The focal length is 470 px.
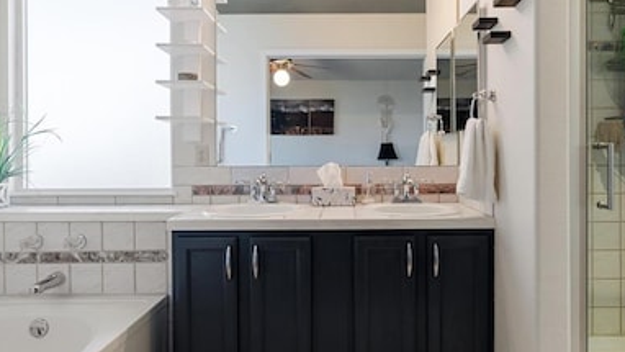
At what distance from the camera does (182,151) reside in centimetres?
276

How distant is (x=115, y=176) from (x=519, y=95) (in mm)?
2264

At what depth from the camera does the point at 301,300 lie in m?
2.10

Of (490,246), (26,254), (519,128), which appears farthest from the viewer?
(26,254)

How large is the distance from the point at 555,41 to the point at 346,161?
1.39 m

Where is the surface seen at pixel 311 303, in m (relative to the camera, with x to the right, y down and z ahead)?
(0.00, 0.56, 2.10)

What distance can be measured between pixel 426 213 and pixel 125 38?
6.63 feet

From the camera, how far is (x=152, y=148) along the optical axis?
2.84 meters

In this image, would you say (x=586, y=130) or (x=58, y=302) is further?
(x=58, y=302)

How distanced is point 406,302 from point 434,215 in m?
0.44

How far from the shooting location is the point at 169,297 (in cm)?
234

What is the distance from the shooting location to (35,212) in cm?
248

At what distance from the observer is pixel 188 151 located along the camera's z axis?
2755 mm

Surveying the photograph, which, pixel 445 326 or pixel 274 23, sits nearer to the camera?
pixel 445 326

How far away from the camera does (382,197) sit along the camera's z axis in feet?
8.77

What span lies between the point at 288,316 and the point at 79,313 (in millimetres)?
946

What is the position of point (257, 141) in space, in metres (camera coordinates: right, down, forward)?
(-0.31, -0.20, 2.72)

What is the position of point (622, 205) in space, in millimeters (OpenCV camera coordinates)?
(1499, 142, 2156)

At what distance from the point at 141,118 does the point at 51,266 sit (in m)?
0.93

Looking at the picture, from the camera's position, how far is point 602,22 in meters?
1.91

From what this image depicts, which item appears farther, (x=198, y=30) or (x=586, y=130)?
(x=198, y=30)

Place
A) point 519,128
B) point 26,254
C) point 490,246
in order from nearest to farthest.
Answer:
point 519,128
point 490,246
point 26,254

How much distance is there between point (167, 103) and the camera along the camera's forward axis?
282 centimetres
